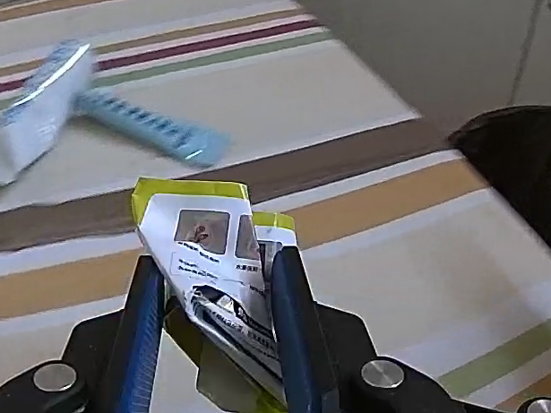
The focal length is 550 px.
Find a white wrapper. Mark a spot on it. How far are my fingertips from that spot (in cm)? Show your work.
Where the fingertips would meet: pixel (215, 278), depth ≈ 13.1 cm
White wrapper: pixel (21, 134), depth ≈ 26.8 cm
Ahead = object depth - fingertip depth = 26.8 - 13.1 = 13.7 cm
Right of the fingertips ≈ -9.9 cm
Down from the fingertips ≈ -3.5 cm
Straight-line distance = sqrt(ahead^2 + right^2 + down^2) = sqrt(13.7^2 + (-9.9)^2 + (-3.5)^2) = 17.3 cm
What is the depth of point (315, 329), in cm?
8.7
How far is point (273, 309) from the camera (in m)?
0.101
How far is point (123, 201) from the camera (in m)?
0.255
